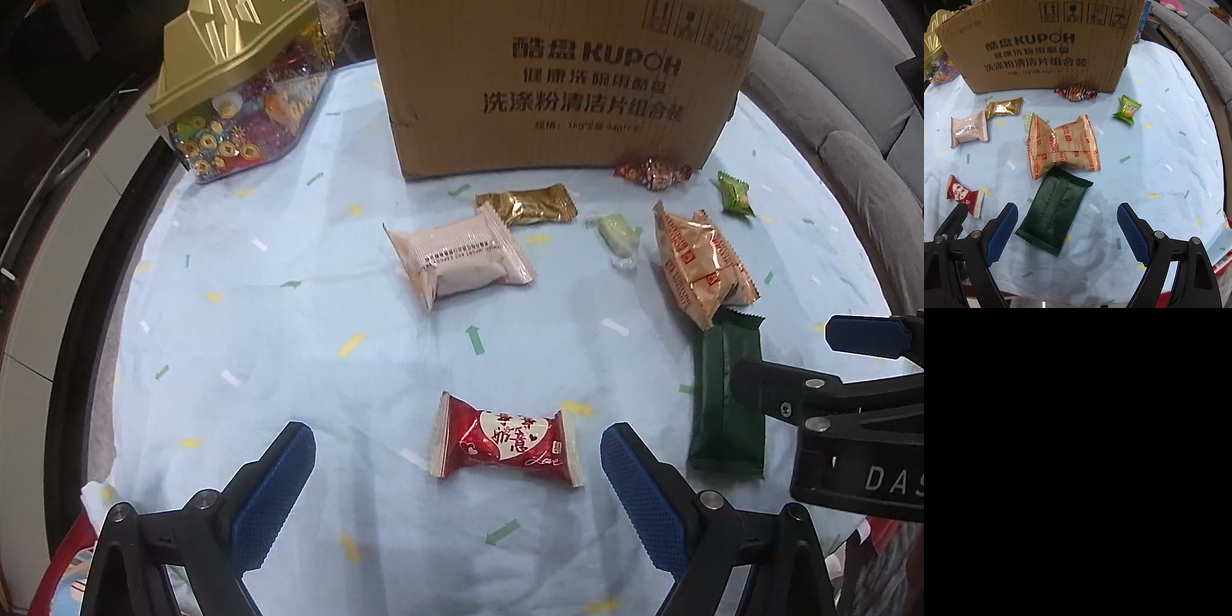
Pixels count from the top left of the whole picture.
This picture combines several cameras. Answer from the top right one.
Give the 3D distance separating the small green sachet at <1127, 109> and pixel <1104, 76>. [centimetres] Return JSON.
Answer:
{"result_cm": 5.2}
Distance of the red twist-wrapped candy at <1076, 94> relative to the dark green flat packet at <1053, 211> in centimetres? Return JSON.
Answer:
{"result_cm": 14.6}
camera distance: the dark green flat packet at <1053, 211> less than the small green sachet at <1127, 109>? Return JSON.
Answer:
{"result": true}
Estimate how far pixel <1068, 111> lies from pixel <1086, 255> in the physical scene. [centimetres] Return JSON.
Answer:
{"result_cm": 18.0}
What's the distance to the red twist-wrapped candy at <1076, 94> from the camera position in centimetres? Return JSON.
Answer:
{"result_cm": 18.2}
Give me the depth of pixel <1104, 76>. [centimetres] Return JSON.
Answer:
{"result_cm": 16.9}
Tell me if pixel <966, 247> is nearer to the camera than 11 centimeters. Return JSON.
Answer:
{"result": true}
